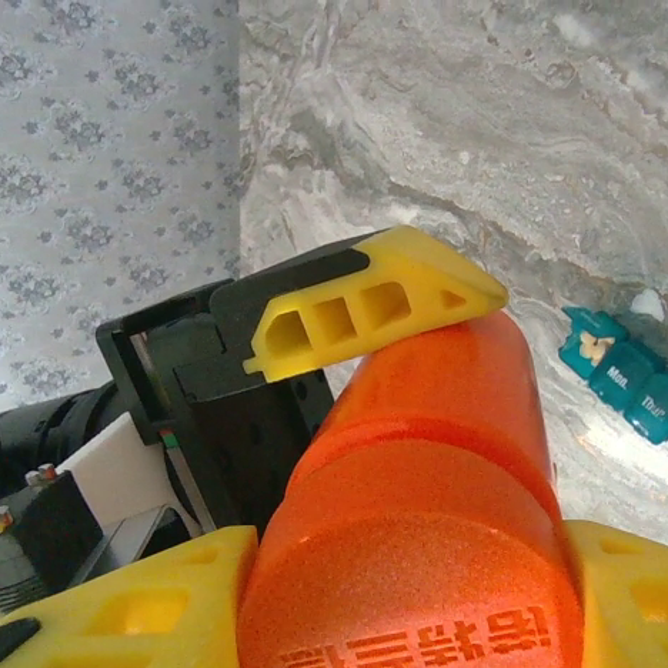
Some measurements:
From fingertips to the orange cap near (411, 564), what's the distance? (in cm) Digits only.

2.2

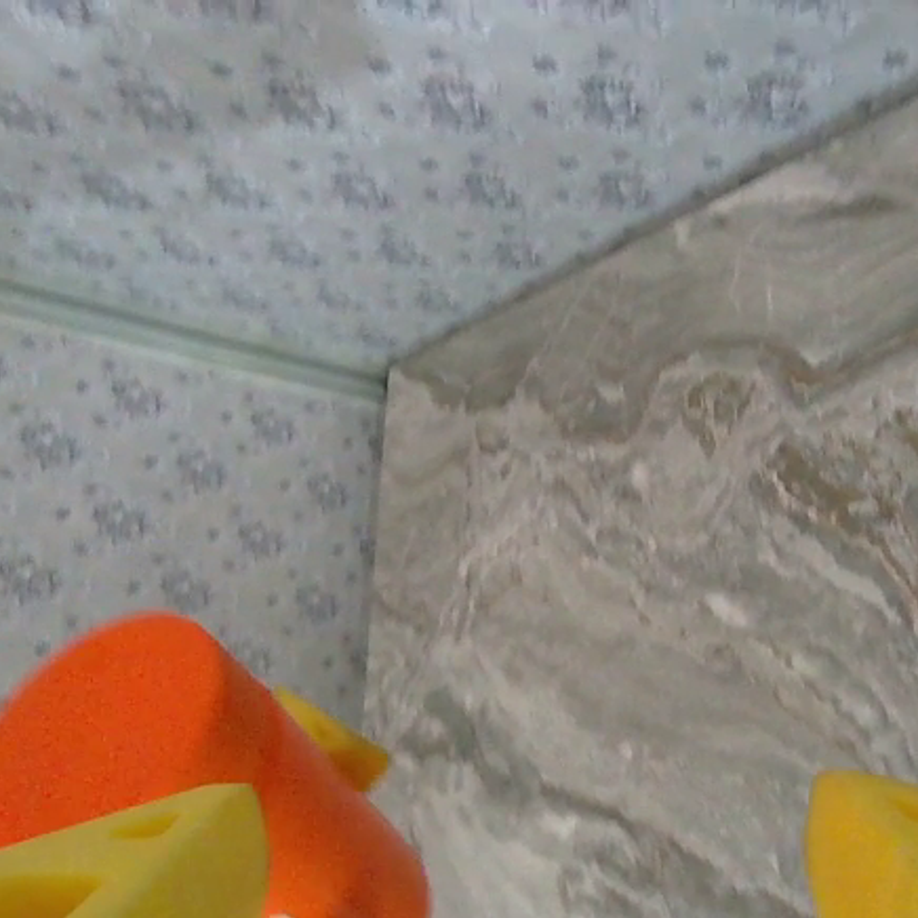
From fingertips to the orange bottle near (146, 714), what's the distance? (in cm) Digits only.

8.8

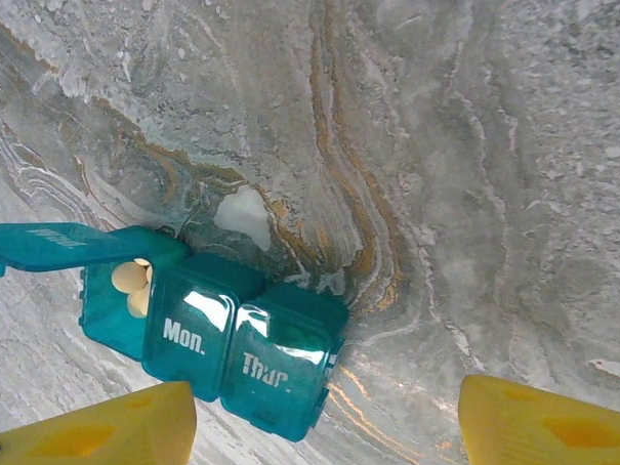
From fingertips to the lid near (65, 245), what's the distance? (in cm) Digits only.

7.9

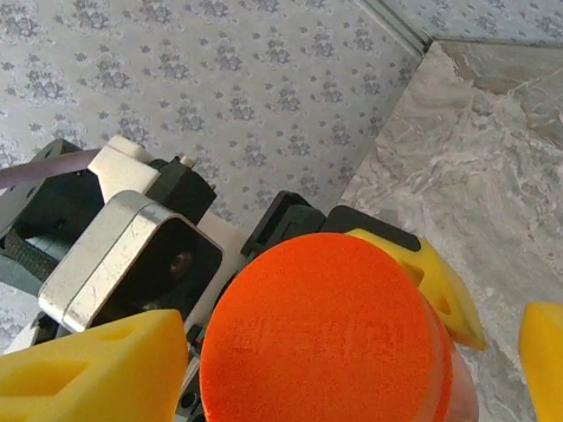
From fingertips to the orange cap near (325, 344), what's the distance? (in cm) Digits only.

0.8

